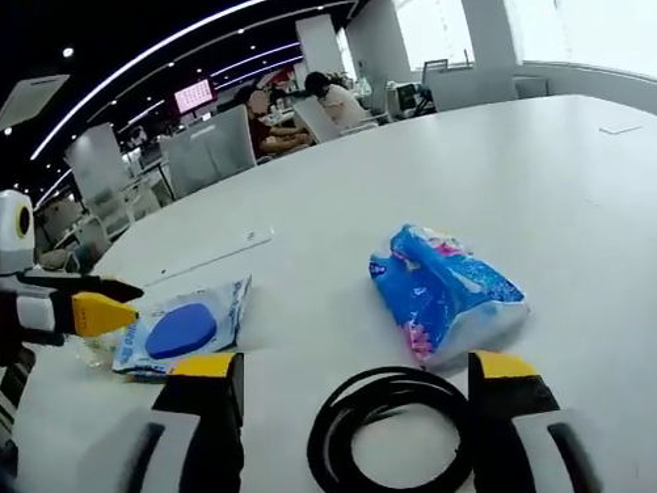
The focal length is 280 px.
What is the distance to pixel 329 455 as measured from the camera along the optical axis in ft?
0.492

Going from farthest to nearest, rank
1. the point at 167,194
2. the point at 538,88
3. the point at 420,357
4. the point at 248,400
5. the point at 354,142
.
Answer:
the point at 167,194, the point at 538,88, the point at 354,142, the point at 248,400, the point at 420,357

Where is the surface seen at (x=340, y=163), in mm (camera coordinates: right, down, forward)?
(29, -214, 689)

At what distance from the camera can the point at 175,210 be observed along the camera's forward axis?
0.874 metres

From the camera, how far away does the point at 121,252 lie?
2.373 ft

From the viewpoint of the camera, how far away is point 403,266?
0.838 feet

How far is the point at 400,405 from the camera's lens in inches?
6.82

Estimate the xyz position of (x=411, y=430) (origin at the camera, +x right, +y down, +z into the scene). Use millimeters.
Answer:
(54, 129, 155)

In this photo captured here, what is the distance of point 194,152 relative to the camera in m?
1.060

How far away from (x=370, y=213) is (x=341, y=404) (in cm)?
29.9

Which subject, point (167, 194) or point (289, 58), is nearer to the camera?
point (167, 194)

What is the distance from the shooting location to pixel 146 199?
2803mm

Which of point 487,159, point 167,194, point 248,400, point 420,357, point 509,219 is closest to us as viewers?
point 420,357

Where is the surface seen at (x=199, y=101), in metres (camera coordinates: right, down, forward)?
(-1.550, -1.668, 2.682)

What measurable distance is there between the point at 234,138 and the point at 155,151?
10.144 feet

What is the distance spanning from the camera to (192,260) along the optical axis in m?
0.484

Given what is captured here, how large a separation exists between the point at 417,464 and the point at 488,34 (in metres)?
3.151

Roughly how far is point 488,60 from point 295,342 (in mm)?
3064

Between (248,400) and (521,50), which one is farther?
(521,50)

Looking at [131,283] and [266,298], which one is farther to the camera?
[131,283]

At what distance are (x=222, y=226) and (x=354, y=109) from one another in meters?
2.080

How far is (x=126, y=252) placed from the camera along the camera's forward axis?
2.283ft

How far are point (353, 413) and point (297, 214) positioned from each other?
380 mm
